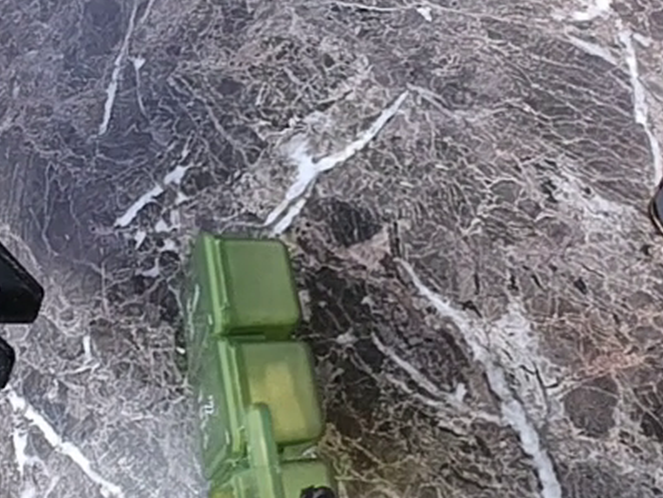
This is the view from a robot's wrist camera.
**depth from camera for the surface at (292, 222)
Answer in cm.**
Its depth is about 19.9 cm.

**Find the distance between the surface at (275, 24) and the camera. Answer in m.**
I'd estimate 0.239 m.

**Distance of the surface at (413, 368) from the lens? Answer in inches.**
I'd estimate 6.6 in.

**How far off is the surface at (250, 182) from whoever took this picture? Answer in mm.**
The surface at (250, 182) sits about 211 mm away.

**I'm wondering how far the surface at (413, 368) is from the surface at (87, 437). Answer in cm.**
It comes to 12.5 cm.

